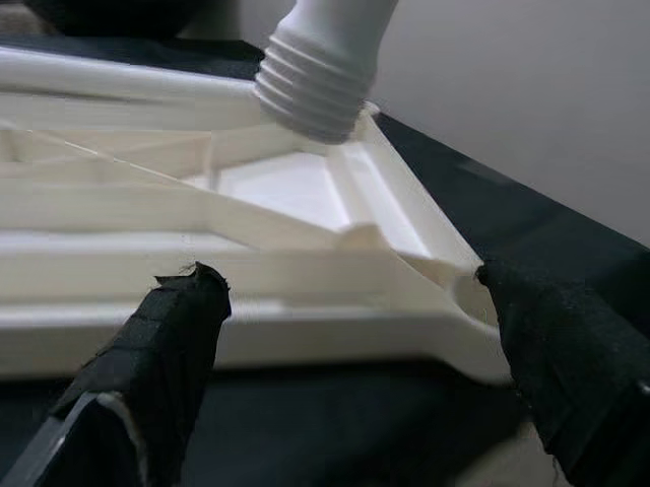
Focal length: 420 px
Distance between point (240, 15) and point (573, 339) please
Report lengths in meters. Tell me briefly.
A string stretched from point (240, 15) to point (573, 339) would measure 1.002 meters.
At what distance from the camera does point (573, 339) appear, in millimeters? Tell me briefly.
The estimated depth of point (573, 339) from the camera is 70 millimeters.
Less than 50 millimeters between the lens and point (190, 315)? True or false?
false
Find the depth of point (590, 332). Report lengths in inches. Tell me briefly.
Point (590, 332) sits 2.7 inches from the camera.
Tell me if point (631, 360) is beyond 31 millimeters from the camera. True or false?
true
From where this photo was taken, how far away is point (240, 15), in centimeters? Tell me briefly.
Seen from the camera, point (240, 15) lies at a depth of 89.9 centimeters.
